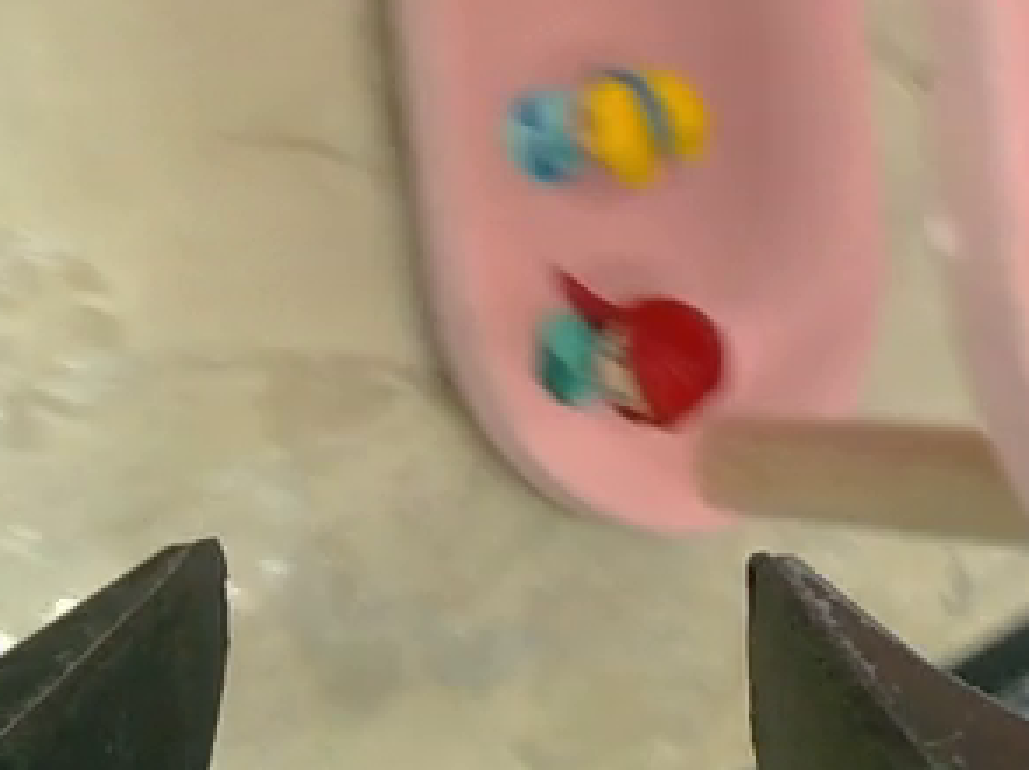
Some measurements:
**How far from the camera would you say the yellow figurine at <631, 124> is in cm?**
approx. 33.8 centimeters

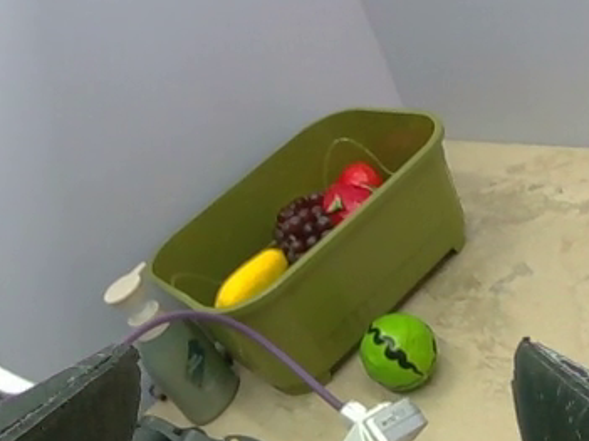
**How far from the camera would you say the green ball at <400, 351> is in cm?**
approx. 67.9 centimeters

